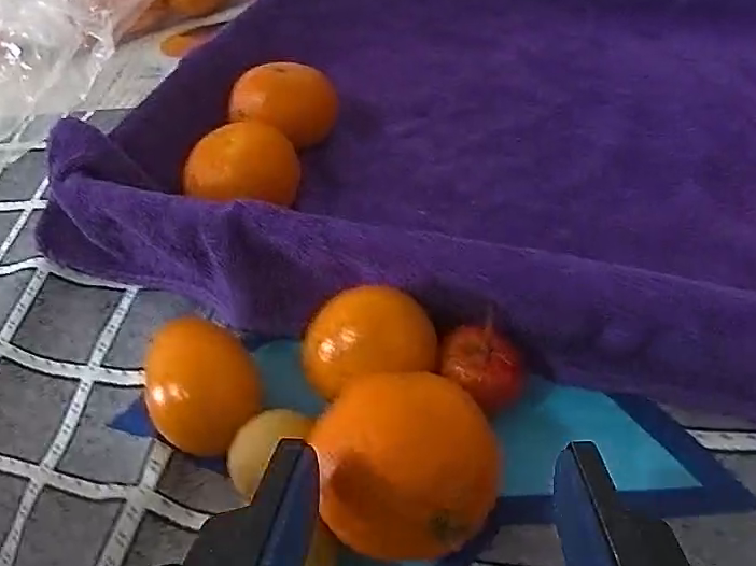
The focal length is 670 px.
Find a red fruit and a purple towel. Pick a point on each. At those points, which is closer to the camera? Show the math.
Red fruit: at (479, 361), depth ≈ 15.9 cm
Purple towel: at (612, 151), depth ≈ 22.6 cm
Compare the depths: 15.9 < 22.6
Closer: red fruit
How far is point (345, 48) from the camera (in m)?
0.295
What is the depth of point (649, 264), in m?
0.190
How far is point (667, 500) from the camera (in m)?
0.147
